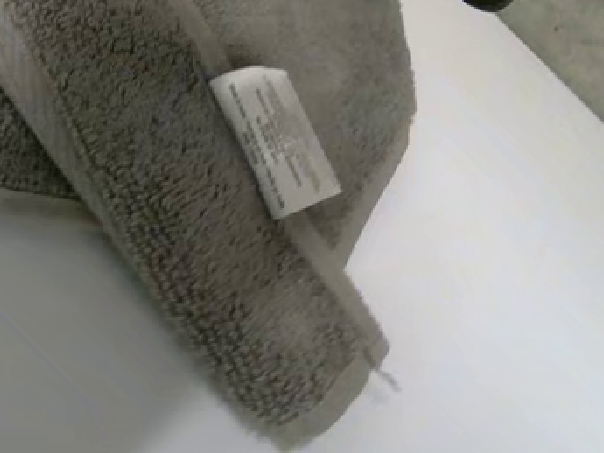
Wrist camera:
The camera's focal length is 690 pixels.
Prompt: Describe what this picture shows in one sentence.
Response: A grayish-brown, towel-like cloth with a white printed tag lies folded on a smooth white surface.

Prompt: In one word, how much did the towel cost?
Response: Unknown

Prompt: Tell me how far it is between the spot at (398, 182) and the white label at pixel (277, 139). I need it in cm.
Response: 11.2 cm

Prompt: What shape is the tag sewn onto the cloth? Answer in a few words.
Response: Roughly rectangular

